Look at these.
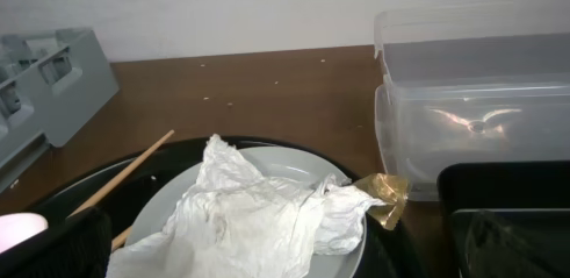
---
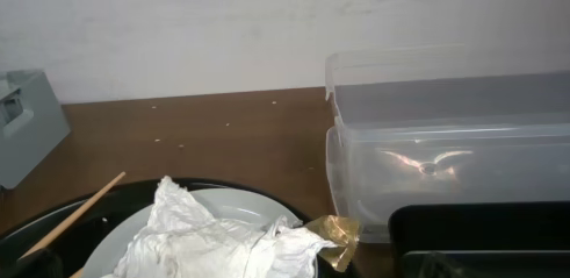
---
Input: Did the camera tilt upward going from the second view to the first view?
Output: No
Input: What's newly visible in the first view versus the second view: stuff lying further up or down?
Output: Down
